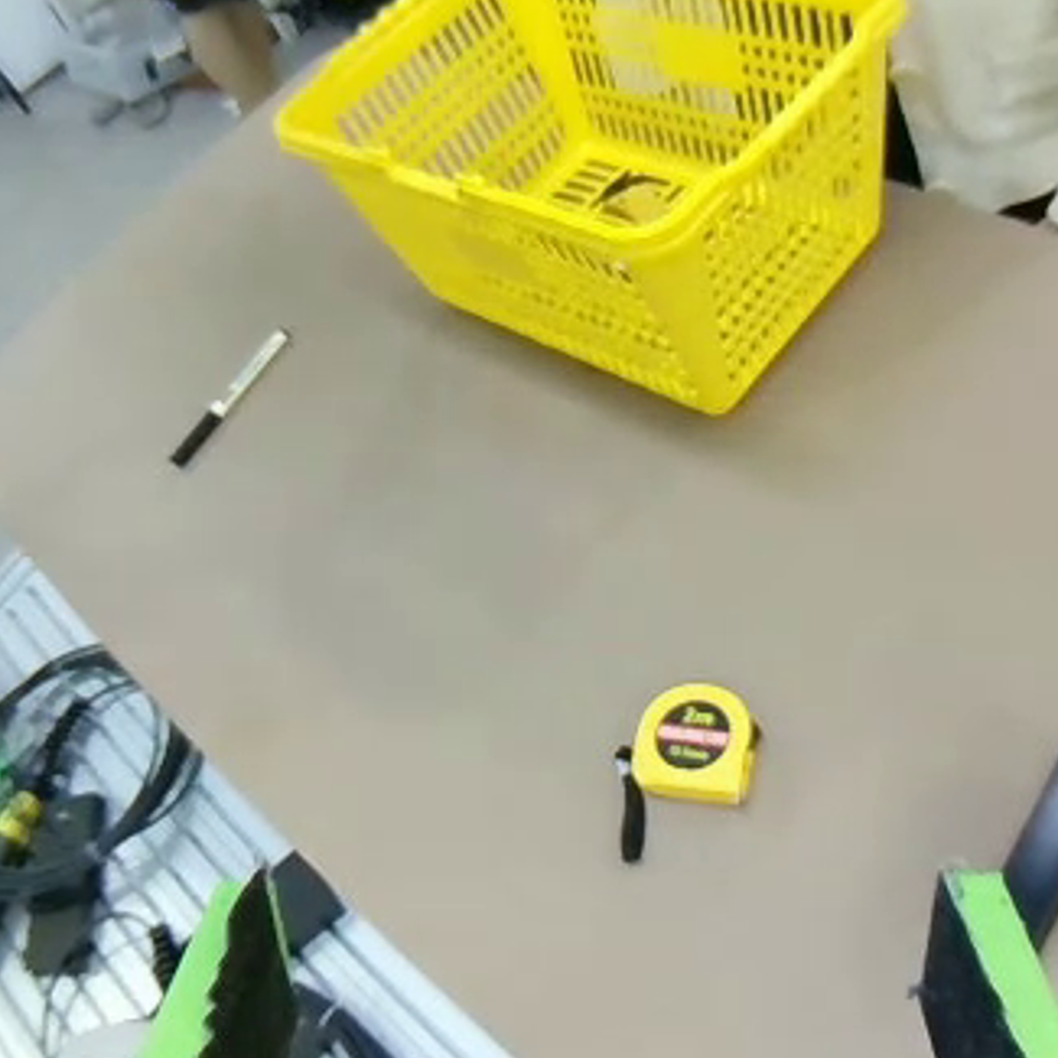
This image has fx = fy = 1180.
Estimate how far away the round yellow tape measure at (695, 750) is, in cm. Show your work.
Actual size: about 7.6 cm
Edge pixels: (626, 790), (754, 718)
Size in pixels = sqrt((754 - 626)^2 + (790 - 718)^2) = 147 px
Distance from the camera = focal length * actual size / size in pixels = 1180 * 7.6 / 147 = 61.0 cm
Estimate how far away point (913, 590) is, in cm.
61.7
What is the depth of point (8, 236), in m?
3.103
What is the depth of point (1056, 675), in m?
0.563
